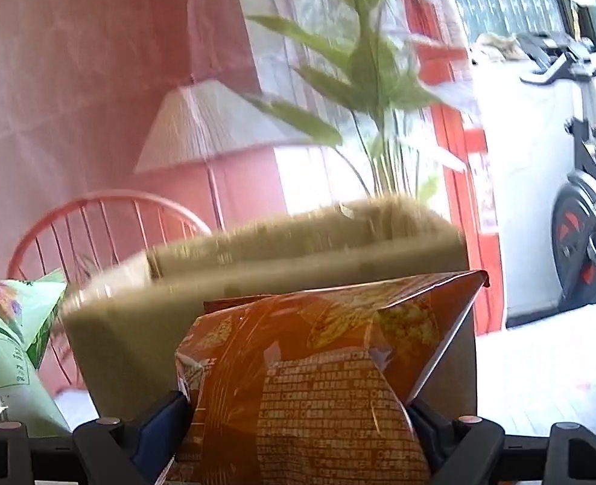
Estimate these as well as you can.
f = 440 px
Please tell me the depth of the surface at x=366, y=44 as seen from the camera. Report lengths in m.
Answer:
0.694
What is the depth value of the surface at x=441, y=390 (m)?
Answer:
0.293
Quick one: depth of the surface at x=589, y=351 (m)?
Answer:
0.446
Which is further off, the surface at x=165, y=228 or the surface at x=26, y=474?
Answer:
surface at x=165, y=228
